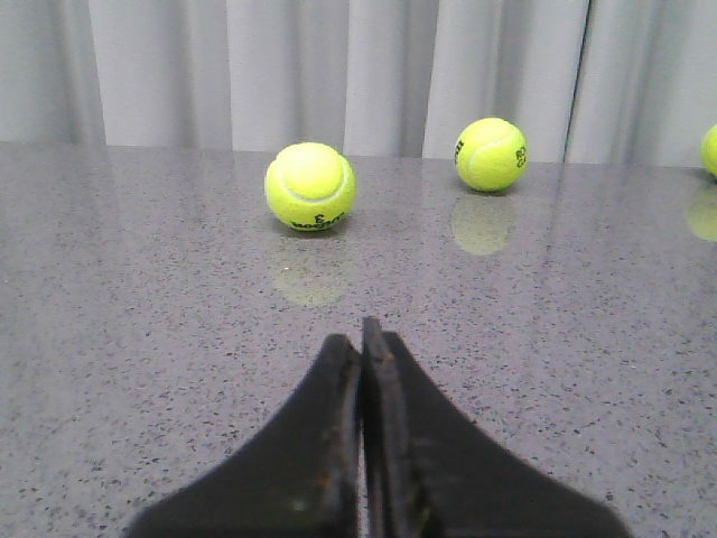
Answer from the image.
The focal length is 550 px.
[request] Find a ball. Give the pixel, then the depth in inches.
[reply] (310, 186), 14.7 inches
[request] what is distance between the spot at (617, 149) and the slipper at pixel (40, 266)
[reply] No slipper in view, so I can't say.
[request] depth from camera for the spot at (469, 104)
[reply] 23.8 inches
